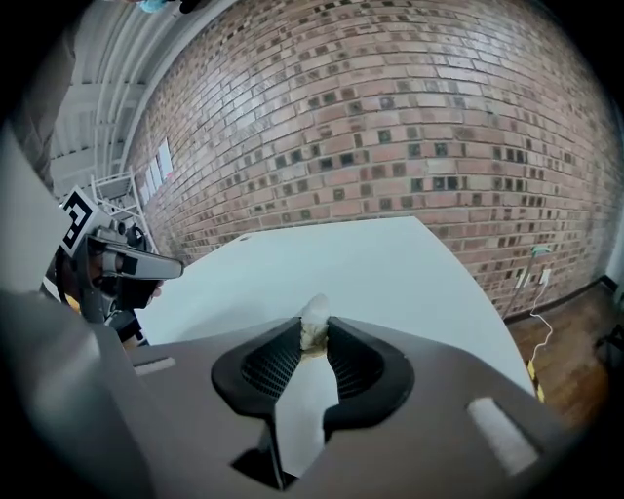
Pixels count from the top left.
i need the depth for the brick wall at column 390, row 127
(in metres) 0.380 m
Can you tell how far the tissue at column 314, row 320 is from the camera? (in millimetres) 105 mm
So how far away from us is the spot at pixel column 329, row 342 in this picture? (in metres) 0.102 m
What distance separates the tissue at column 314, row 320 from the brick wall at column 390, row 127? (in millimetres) 592 mm
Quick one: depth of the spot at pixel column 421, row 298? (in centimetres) 17.0 cm
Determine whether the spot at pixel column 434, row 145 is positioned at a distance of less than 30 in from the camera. Yep
